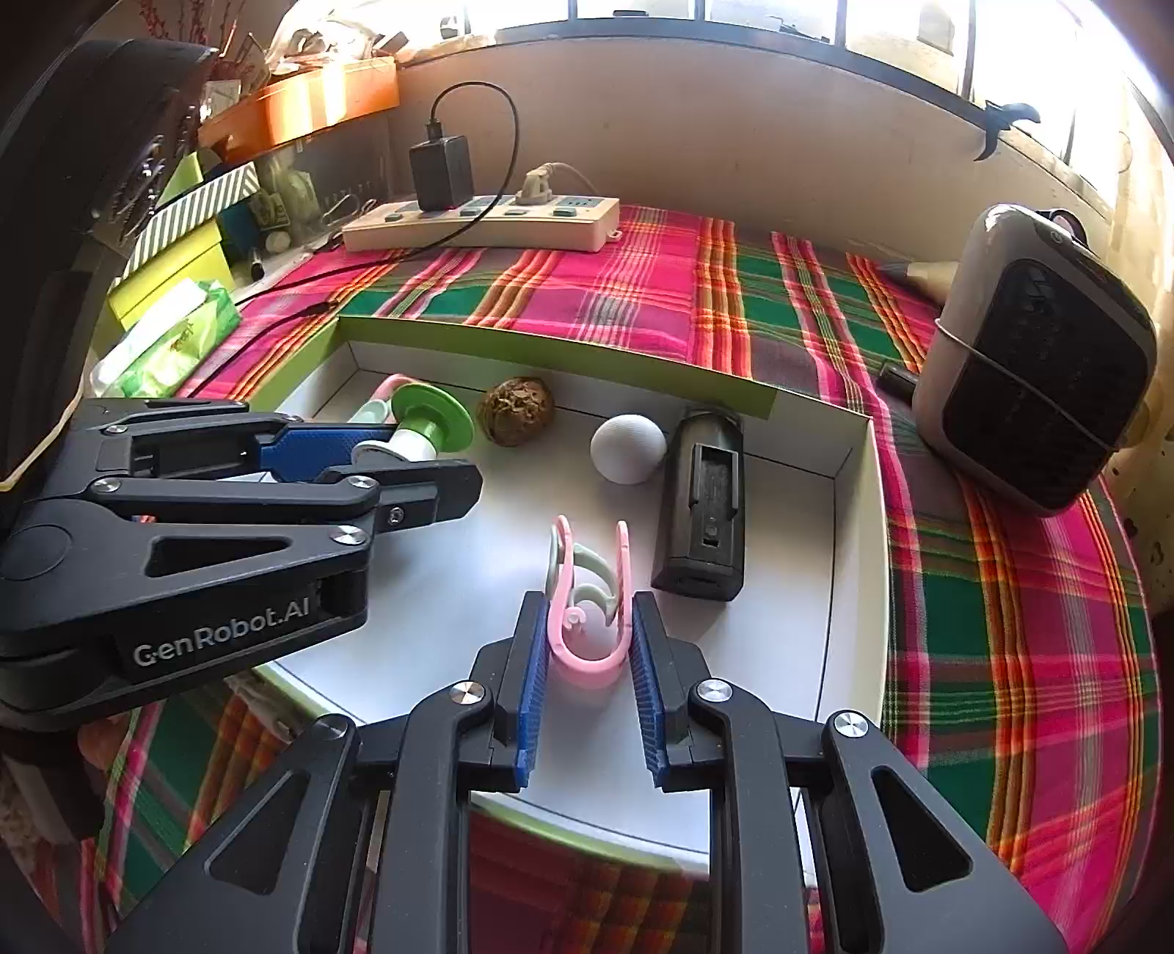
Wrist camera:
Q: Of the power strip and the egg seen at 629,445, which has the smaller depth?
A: the egg
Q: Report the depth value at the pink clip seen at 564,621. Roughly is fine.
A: about 4 inches
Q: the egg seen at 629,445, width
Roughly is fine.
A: about 1 inch
